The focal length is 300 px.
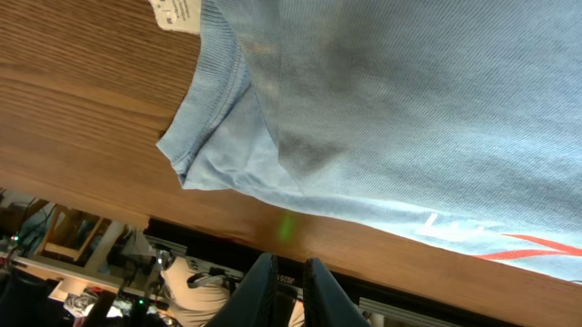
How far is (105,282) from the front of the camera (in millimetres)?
1168

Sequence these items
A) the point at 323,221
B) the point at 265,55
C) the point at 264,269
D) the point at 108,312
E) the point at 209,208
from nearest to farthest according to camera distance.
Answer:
the point at 264,269
the point at 265,55
the point at 323,221
the point at 209,208
the point at 108,312

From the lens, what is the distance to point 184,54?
0.129 metres

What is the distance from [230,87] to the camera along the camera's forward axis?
0.140m

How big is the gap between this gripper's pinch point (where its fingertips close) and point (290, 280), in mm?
246

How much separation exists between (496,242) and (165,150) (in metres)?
0.221

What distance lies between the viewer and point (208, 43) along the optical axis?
122 mm

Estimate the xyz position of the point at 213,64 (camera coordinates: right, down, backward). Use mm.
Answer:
(-35, -44, -130)

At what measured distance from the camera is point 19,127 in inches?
8.81

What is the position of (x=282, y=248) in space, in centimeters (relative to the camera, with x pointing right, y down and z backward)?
(-1.0, 8.7, -30.7)

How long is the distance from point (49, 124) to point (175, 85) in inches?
5.23

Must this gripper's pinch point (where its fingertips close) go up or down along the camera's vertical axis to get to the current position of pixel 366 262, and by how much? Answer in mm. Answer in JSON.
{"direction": "down", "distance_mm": 61}

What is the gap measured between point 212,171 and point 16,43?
0.383 ft

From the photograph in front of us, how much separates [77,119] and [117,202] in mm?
147

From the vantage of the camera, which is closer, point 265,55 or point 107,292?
point 265,55

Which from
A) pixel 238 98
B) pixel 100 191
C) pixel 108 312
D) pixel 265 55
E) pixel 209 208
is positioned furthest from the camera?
pixel 108 312

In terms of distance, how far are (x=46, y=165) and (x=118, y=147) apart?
125 mm

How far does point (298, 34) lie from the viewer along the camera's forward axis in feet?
0.340

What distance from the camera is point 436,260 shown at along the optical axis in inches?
9.62

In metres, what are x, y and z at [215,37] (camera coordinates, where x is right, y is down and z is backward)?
(-0.031, -0.051, -0.119)

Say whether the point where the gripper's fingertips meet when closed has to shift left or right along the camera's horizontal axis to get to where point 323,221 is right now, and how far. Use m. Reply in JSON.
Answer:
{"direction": "right", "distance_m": 0.025}

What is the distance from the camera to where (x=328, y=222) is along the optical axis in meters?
0.233

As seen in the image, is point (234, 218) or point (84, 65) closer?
point (84, 65)

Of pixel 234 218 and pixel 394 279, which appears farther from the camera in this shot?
pixel 394 279

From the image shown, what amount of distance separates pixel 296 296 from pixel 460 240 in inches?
8.40

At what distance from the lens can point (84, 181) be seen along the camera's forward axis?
0.288m

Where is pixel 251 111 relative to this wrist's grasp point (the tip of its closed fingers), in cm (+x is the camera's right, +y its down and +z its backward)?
(-1.9, -6.0, -5.3)
